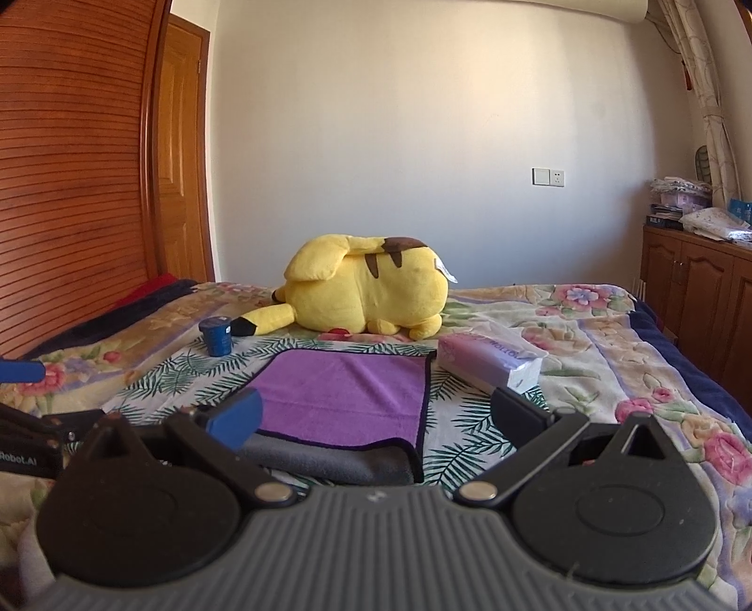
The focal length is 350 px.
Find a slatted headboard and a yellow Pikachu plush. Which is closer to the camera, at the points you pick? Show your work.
Slatted headboard: pixel (87, 196), depth ≈ 66.5 cm
Yellow Pikachu plush: pixel (379, 285), depth ≈ 77.0 cm
Depths: 66.5 < 77.0
Closer to the camera: slatted headboard
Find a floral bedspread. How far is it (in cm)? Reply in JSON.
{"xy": [599, 370], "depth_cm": 55.4}
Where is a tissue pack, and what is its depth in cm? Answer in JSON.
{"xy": [507, 361], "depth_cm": 46.6}
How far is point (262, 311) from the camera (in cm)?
75.9
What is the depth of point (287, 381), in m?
0.54
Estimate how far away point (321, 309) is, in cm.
76.9
